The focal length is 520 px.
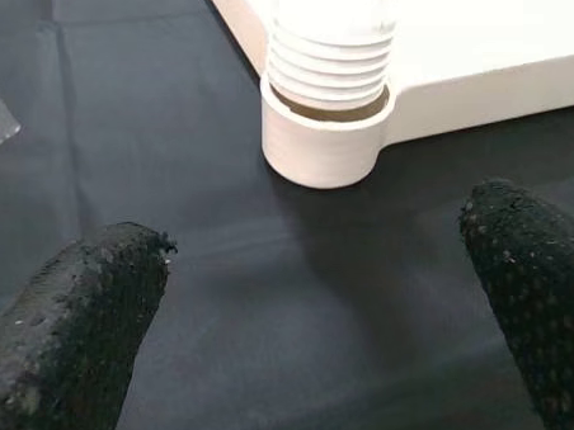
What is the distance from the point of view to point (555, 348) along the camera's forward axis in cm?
7.3

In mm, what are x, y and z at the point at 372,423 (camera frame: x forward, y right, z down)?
(166, 27, 66)

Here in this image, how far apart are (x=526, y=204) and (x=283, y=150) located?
13.4 centimetres

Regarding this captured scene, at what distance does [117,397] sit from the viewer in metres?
0.079

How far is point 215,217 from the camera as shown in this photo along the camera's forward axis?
0.215 meters

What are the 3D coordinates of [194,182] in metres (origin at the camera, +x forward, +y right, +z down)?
(0.229, -0.041, -0.015)

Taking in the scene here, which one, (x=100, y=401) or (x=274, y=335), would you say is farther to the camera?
(x=274, y=335)

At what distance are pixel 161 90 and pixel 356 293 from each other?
0.511ft

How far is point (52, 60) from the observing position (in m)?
0.288

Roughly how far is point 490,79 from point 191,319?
0.168m

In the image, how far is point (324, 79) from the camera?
0.620 feet

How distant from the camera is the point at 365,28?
6.96 inches

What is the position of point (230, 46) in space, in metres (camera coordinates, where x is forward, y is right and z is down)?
(0.312, -0.034, -0.103)

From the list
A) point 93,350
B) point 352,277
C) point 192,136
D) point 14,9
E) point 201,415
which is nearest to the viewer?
point 93,350

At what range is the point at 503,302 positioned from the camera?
0.087m

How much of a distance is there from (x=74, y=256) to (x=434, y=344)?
14.1 centimetres

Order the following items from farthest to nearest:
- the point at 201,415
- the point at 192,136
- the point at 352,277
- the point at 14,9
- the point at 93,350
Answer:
the point at 14,9 > the point at 192,136 > the point at 352,277 > the point at 201,415 > the point at 93,350

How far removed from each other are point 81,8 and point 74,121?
12.2 cm

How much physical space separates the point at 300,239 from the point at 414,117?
0.256ft

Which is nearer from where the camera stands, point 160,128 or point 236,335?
point 236,335

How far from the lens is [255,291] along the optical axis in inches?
7.56

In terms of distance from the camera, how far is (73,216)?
0.211 meters

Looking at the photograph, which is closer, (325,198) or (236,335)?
(236,335)
